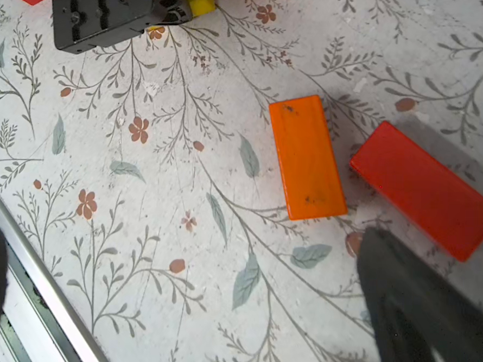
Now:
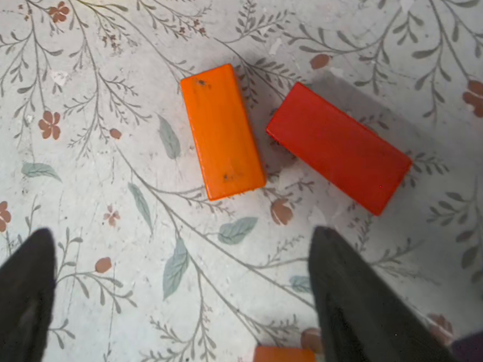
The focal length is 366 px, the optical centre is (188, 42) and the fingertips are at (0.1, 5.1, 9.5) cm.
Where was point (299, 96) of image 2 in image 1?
[386, 134]
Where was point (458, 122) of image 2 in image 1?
out of view
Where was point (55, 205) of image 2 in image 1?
[137, 203]
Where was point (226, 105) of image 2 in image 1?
[311, 133]
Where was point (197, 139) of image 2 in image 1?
[281, 160]
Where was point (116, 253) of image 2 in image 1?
[190, 256]
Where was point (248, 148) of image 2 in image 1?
[331, 176]
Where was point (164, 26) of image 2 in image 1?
[252, 54]
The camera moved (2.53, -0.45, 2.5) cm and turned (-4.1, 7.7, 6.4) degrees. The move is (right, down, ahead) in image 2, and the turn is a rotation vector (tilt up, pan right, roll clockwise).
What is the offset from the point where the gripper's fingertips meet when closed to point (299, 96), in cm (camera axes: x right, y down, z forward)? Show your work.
Same point in image 1: (386, 134)
Lens distortion: small
With the camera's turn undone = (386, 134) rotated by (4.1, -7.7, -6.4) degrees = (331, 84)
Shift in x = 331 - 299 = 32 px
Pixels from centre = 331 - 188 = 143 px
Depth = (focal length · move right - pixels from centre · move ahead) / shift = (366 · 2.53 - 143 · 2.5) / 32 = (925.98 - 357.5) / 32 = 568.48 / 32 = 17.8 cm
Right of the camera ≈ 5.4 cm
Down from the camera ≈ 2.4 cm
From the fingertips = (right, down, depth) - fingertips = (5.4, 2.4, 17.8) - (0.1, 5.1, 9.5) = (5.3, -2.7, 8.3) cm
Would the fingertips close on that exact spot? no
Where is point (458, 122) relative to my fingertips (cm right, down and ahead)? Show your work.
Same point in image 1: out of view, so can't triangulate
Depth by eye ≈ 18.5 cm
Right of the camera ≈ 13.7 cm
Down from the camera ≈ 3.8 cm
From the fingertips = (right, down, depth) - fingertips = (13.7, 3.8, 18.5) - (0.1, 5.1, 9.5) = (13.6, -1.3, 9.0) cm
Would the fingertips close on that exact spot? no
